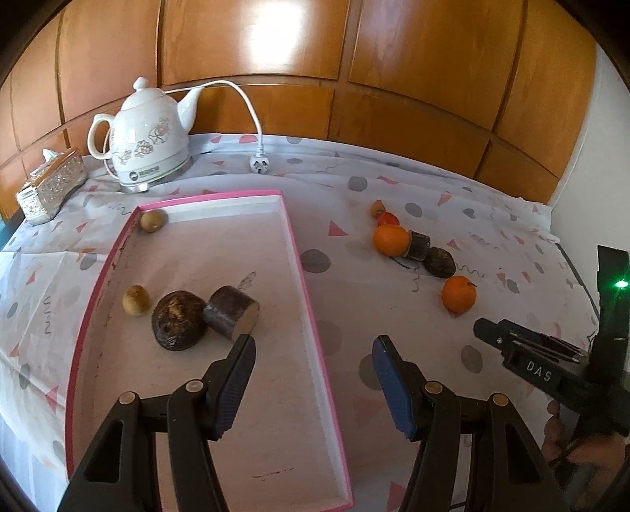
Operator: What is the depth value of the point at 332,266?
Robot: That's 24.1 cm.
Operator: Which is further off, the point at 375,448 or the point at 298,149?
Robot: My answer is the point at 298,149.
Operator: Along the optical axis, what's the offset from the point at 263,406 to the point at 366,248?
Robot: Estimated 12.8 cm.
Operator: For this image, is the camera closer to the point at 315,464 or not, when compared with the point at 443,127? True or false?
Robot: true
